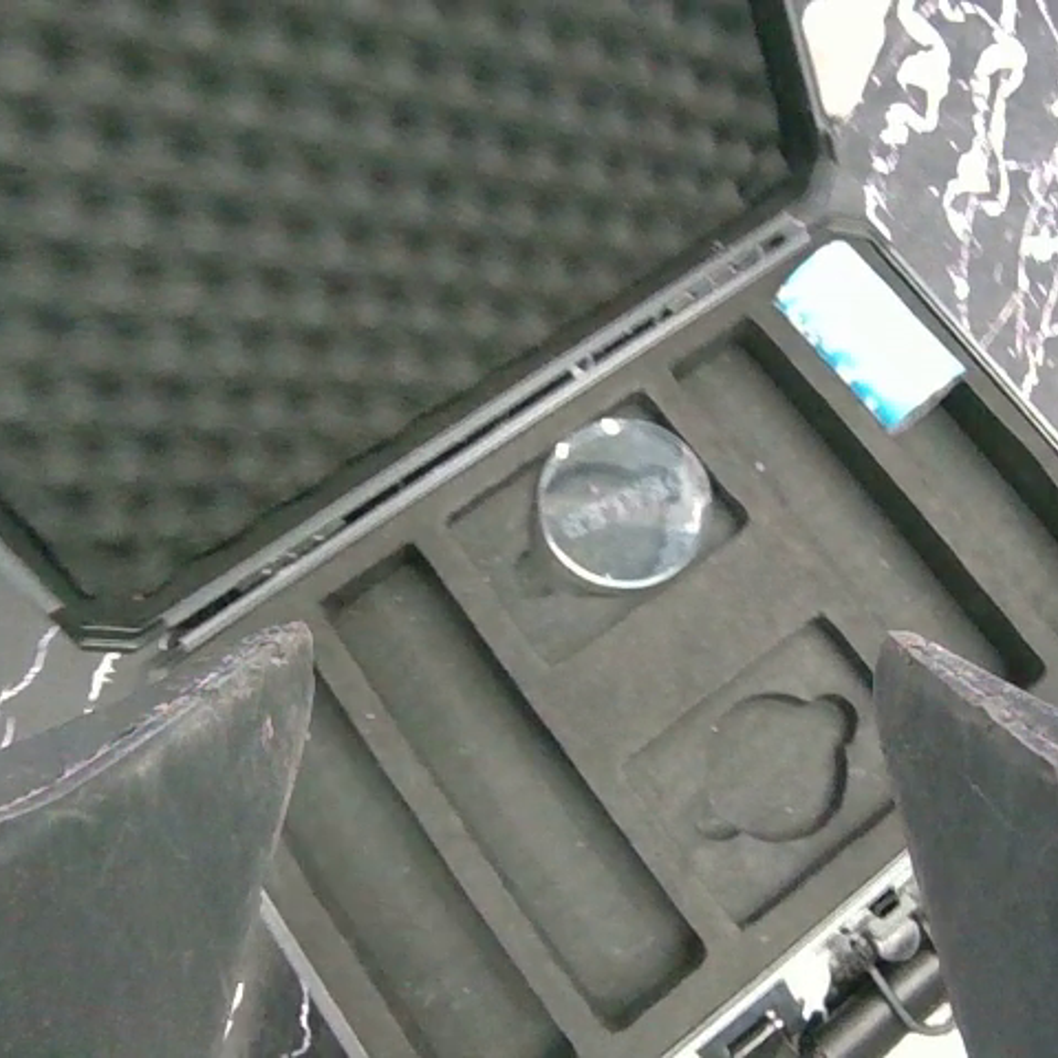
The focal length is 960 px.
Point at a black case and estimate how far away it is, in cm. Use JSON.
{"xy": [221, 265], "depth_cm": 31.0}
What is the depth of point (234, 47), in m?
0.288
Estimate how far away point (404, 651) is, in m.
0.350
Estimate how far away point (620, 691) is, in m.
0.328
